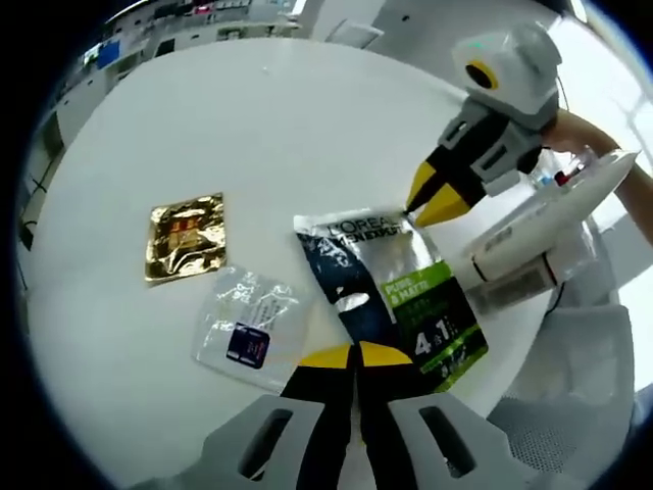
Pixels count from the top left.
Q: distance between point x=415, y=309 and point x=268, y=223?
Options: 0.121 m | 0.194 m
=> 0.121 m
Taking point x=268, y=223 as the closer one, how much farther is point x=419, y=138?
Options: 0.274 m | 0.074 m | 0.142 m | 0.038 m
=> 0.142 m
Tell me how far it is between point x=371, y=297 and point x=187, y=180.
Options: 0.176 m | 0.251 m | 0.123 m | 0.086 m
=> 0.176 m
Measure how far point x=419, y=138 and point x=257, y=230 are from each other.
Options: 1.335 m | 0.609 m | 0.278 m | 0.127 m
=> 0.278 m
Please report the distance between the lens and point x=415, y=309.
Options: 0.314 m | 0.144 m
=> 0.144 m
